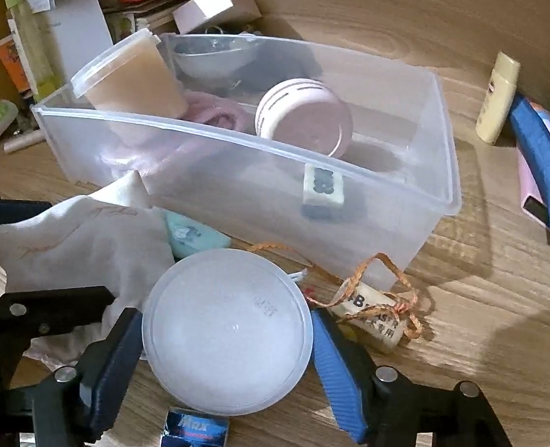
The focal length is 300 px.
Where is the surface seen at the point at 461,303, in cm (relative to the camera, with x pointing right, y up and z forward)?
(11.1, -4.4, 14.9)

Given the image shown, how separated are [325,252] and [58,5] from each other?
381mm

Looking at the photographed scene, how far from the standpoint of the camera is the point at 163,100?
175 millimetres

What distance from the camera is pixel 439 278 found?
0.526ft

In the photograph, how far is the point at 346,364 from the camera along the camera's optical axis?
0.08m

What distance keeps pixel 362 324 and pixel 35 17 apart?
45.3 centimetres

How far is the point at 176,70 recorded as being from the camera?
0.28m

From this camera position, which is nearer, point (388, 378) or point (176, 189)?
point (388, 378)

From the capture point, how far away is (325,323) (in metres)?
0.10

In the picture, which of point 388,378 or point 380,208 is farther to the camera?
point 380,208

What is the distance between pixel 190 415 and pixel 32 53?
42.1cm

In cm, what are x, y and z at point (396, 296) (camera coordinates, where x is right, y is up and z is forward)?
(6.4, -3.7, 14.7)

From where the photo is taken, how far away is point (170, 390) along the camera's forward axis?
92 mm

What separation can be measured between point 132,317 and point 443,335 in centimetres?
15.0

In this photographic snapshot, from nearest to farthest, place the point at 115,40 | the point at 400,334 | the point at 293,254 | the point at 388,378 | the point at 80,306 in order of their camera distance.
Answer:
the point at 388,378 < the point at 80,306 < the point at 400,334 < the point at 293,254 < the point at 115,40

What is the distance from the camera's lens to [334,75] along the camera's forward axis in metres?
0.23

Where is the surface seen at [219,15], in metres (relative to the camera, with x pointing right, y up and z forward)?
(-0.047, 0.213, 0.253)

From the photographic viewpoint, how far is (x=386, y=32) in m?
0.27

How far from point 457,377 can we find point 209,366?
0.12 m

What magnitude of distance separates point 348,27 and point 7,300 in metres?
0.37

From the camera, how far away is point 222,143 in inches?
4.75

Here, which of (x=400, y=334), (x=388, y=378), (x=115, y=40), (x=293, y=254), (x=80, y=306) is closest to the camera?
(x=388, y=378)

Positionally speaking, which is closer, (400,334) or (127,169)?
(400,334)
